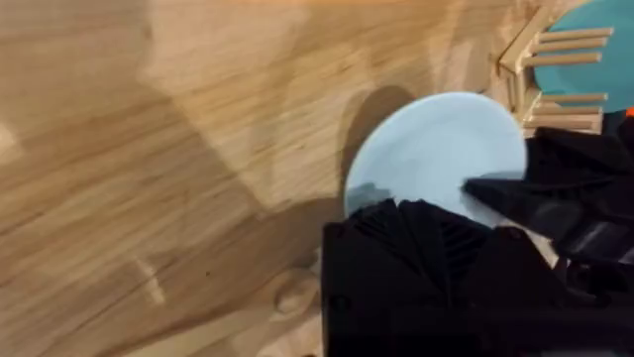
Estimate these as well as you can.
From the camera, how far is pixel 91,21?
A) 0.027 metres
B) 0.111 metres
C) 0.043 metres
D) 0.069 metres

B

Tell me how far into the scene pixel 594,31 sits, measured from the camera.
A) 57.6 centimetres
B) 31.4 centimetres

B

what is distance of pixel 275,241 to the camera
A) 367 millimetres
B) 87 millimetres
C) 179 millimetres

C

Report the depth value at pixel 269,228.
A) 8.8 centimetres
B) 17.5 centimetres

B

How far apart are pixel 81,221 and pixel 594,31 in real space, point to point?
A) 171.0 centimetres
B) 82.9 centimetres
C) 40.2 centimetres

C

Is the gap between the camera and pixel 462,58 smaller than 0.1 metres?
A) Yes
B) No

B

